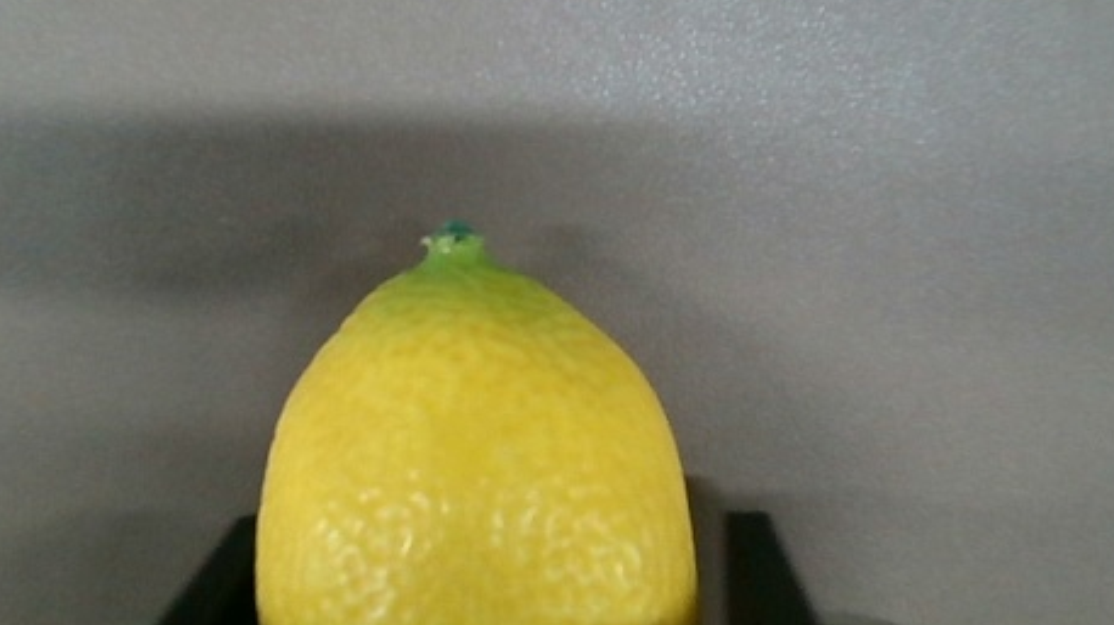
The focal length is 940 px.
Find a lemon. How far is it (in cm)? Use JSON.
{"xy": [477, 567], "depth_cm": 10.4}
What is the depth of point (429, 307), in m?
0.124
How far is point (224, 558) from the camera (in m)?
0.137
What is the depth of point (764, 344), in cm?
16.0
